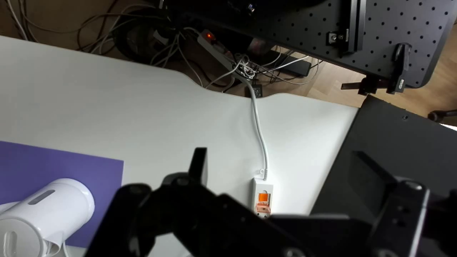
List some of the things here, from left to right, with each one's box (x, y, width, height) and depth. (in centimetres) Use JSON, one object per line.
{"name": "purple mat", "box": [0, 141, 124, 106], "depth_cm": 66.2}
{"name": "white electric kettle", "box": [0, 178, 95, 79], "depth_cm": 50.6}
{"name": "black perforated metal panel", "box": [171, 0, 286, 88], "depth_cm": 55.8}
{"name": "white power strip", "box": [197, 30, 52, 54], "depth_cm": 123.9}
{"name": "black power adapter", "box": [249, 50, 62, 26], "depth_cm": 137.6}
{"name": "white power strip", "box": [251, 178, 22, 40], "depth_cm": 64.1}
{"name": "black clamp", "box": [341, 43, 71, 52], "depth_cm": 62.4}

